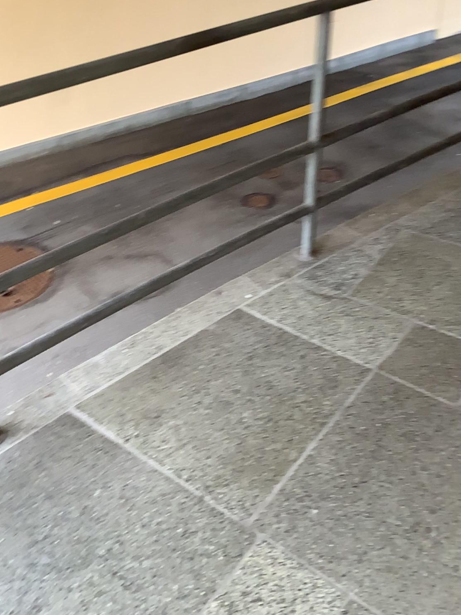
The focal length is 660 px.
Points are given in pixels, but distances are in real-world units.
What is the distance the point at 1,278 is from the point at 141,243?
270 centimetres

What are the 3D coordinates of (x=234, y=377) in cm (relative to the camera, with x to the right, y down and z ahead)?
(1, 22, 205)

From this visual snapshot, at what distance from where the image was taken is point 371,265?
2517 mm

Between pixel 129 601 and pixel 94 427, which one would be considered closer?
pixel 129 601

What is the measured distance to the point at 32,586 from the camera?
1527 mm

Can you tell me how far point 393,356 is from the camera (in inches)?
83.1

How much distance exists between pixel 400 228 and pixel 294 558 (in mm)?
1583

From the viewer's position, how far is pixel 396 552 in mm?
1577

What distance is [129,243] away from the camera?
4.34 m

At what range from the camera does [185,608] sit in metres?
1.48

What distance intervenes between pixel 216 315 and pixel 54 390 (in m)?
0.61

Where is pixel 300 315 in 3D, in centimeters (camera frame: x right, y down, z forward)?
(24, 3, 228)

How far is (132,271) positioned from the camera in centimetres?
399

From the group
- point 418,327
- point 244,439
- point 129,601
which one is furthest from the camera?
point 418,327

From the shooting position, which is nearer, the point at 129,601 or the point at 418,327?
the point at 129,601

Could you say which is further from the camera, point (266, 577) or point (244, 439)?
point (244, 439)

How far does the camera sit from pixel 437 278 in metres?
2.43

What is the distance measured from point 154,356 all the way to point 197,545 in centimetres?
70

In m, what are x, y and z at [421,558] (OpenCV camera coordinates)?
(0.45, 0.58, 1.56)

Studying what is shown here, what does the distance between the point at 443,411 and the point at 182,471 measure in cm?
77

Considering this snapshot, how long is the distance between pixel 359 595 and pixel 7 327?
2637mm

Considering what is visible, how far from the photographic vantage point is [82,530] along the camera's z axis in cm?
164

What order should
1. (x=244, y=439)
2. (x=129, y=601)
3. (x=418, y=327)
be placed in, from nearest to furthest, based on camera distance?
(x=129, y=601) → (x=244, y=439) → (x=418, y=327)
